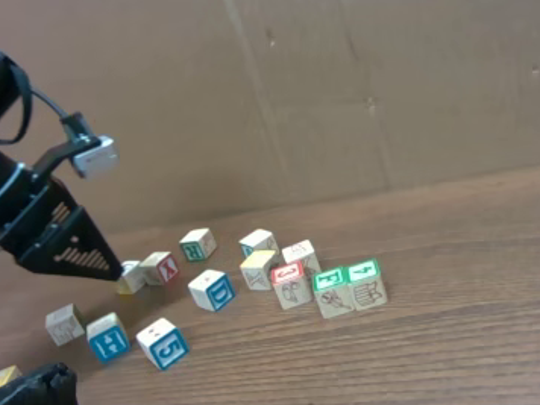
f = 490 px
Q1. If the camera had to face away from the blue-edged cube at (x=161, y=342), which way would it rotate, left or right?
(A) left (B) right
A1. (B) right

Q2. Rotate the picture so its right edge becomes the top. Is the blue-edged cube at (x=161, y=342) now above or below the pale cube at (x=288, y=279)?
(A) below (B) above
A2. (A) below

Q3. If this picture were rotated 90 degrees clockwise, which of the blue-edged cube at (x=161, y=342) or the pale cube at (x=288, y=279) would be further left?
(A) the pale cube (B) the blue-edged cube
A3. (B) the blue-edged cube

